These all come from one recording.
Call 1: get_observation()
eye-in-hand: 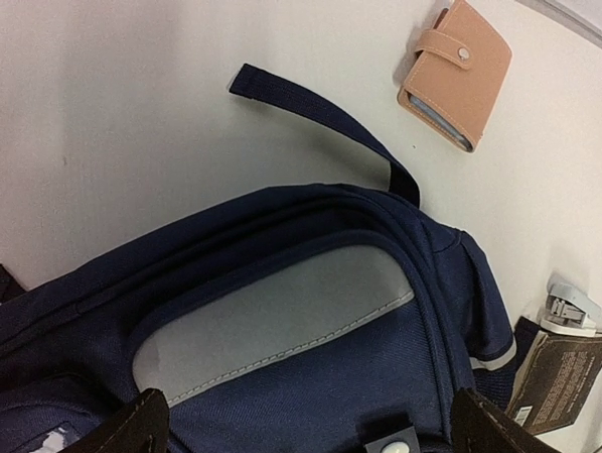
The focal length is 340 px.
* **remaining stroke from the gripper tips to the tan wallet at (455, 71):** 19 centimetres
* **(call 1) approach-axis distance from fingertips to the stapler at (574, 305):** 17 centimetres
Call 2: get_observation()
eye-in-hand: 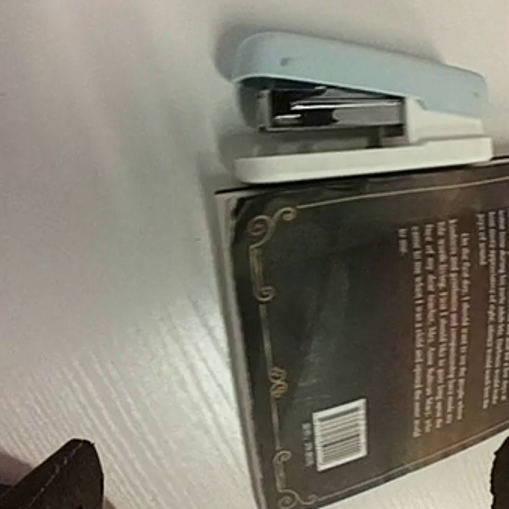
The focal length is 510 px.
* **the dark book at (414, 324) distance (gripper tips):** 12 centimetres
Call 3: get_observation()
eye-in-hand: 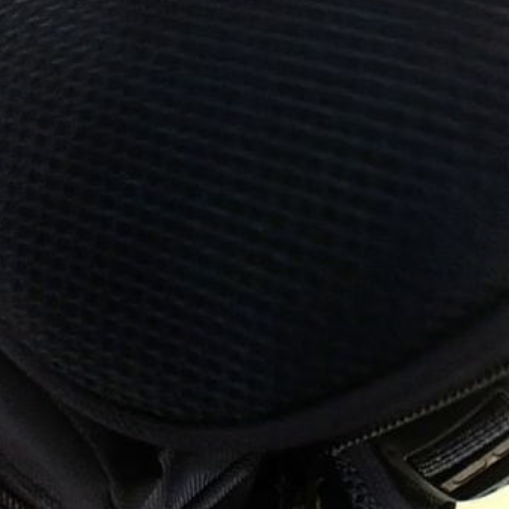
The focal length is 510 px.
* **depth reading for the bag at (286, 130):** 7 centimetres
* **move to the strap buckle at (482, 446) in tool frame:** Right: 4 centimetres; up: 0 centimetres; forward: 0 centimetres
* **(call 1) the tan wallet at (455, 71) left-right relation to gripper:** Right
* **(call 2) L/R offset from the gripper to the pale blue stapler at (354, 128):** Right: 2 centimetres
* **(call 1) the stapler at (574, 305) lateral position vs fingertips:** Right: 28 centimetres
